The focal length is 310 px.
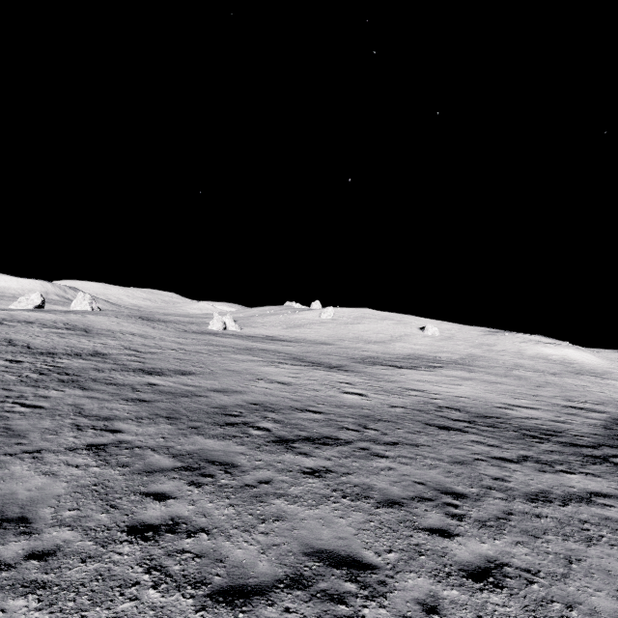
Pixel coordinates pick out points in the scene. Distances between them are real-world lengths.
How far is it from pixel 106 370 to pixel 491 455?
19.3 metres

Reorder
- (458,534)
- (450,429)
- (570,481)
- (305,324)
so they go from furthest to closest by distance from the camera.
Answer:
(305,324) > (450,429) > (570,481) > (458,534)

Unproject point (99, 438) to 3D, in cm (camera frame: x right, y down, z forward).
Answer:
(-594, 369, 878)

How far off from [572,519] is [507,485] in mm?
1577

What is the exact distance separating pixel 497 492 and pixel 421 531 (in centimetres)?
345

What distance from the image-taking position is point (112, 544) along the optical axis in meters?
4.99

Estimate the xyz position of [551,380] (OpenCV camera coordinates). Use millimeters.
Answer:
(28343, 8396, 36062)

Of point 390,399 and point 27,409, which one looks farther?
point 390,399

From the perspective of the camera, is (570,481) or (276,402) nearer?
(570,481)

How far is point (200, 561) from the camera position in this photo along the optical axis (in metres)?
4.84

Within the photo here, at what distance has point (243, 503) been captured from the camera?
6488 mm

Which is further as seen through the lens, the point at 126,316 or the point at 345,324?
the point at 345,324

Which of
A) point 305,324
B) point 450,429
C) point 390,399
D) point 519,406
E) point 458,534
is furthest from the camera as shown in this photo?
point 305,324

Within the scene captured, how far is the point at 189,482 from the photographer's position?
278 inches

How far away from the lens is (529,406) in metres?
21.4

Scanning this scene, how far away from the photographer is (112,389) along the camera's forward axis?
13914mm

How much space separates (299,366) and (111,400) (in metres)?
16.4

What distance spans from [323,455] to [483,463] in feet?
17.6

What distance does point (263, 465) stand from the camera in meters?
8.27

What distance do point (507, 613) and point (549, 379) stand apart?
4132 cm

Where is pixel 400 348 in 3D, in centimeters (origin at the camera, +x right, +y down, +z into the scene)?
(1573, 674, 5328)

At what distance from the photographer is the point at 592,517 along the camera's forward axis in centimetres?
755

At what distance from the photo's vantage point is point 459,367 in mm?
38781
